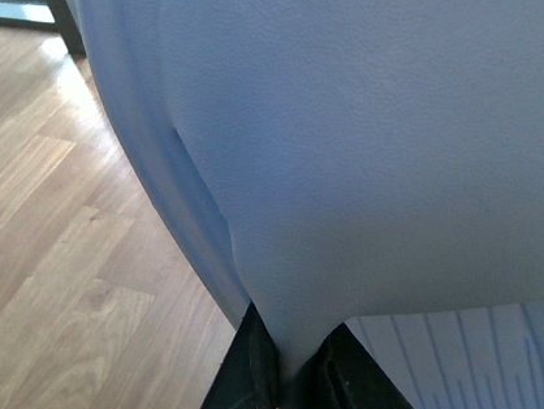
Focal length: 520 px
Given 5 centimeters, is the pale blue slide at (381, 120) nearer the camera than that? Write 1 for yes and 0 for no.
0
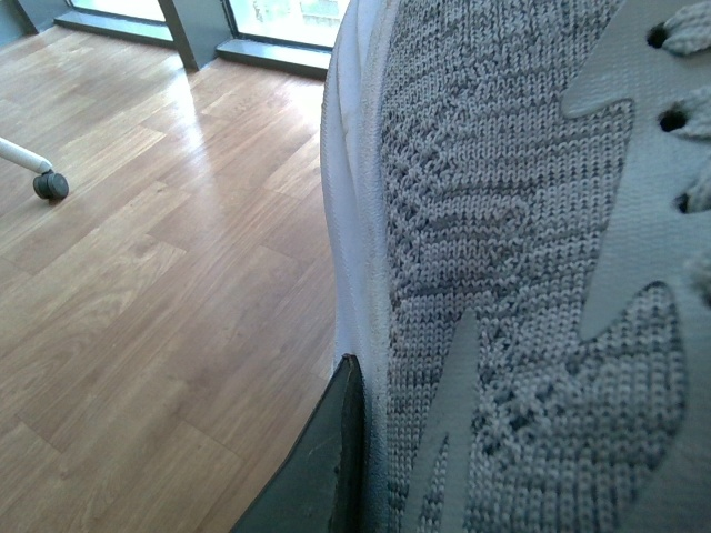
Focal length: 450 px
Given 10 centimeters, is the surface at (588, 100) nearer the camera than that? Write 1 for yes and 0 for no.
1
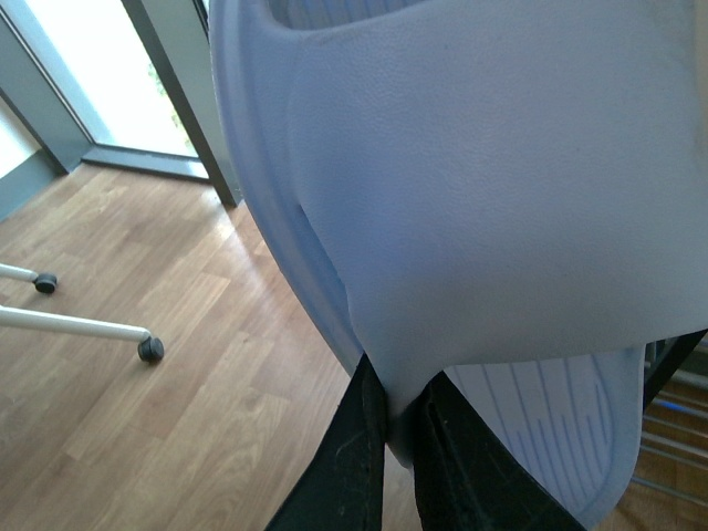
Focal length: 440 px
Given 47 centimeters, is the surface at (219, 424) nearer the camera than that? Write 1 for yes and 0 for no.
0
